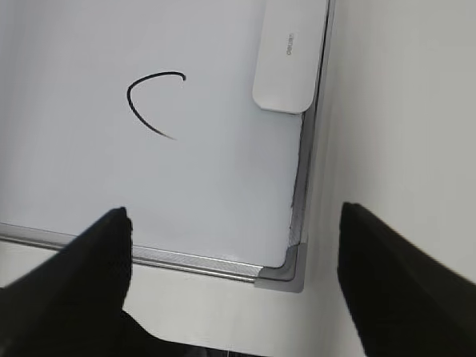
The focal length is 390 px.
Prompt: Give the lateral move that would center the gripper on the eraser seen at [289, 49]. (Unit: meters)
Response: 0.07 to the right

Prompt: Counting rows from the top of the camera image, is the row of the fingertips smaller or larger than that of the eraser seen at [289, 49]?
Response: larger

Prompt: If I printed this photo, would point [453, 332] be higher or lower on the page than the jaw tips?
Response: lower

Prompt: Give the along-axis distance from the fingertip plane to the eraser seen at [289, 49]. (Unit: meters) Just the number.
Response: 0.33

